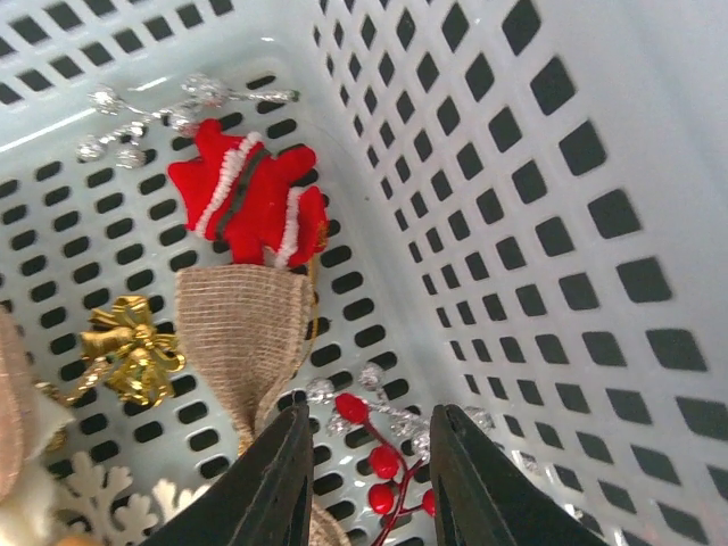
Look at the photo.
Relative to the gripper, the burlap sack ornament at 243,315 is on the left.
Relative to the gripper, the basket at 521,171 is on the right.
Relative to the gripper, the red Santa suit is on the left.
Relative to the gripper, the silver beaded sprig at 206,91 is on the left.
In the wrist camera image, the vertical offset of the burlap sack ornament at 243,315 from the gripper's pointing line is 3 mm up.
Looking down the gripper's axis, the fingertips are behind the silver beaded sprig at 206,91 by 86 mm.
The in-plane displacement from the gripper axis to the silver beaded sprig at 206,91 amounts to 55 mm left and 62 mm up.
